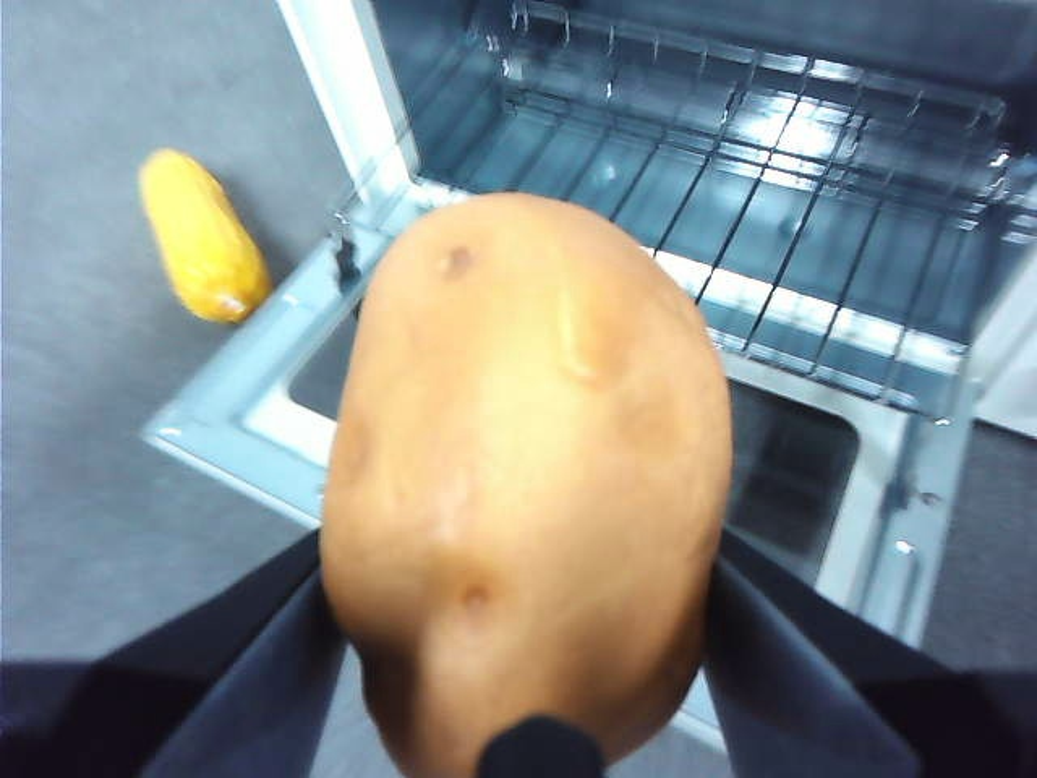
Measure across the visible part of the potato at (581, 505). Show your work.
Real span ≈ 5.2 cm
Edge pixels: (329, 463), (719, 528)
Span in the image = √((719 − 329)² + (528 − 463)²) = 395 px
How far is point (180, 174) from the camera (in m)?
0.400
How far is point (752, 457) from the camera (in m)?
0.289
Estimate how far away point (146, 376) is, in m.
0.372
